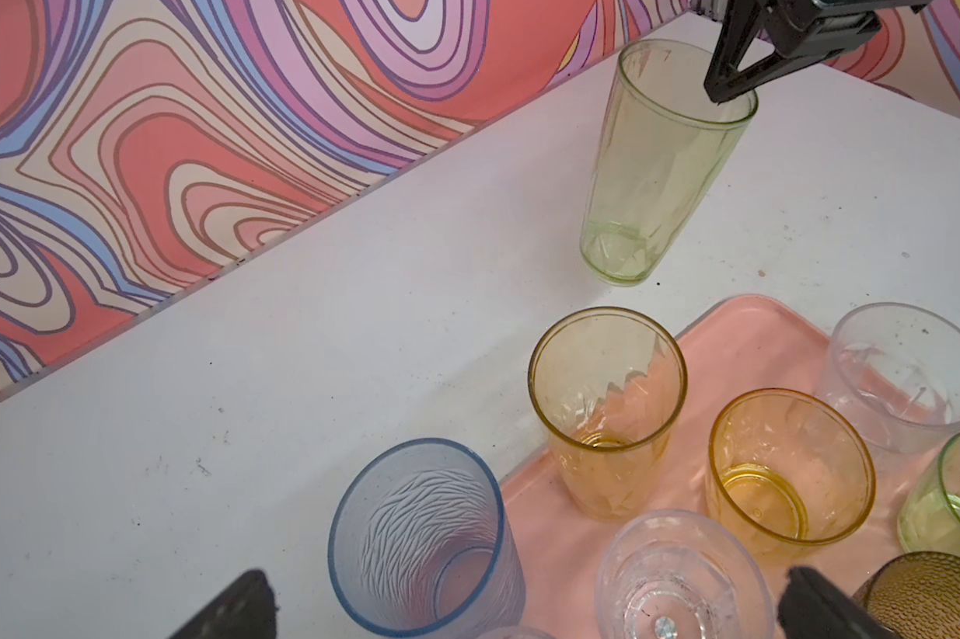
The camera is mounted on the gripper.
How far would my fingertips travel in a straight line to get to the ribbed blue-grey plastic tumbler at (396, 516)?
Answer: 21.4 cm
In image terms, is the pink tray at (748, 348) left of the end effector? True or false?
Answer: false
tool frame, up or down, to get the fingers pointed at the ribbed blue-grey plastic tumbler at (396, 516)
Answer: down
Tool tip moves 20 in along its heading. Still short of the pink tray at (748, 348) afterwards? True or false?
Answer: false
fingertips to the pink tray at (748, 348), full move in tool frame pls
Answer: 18.3 cm right, 13.6 cm down, 30.7 cm forward
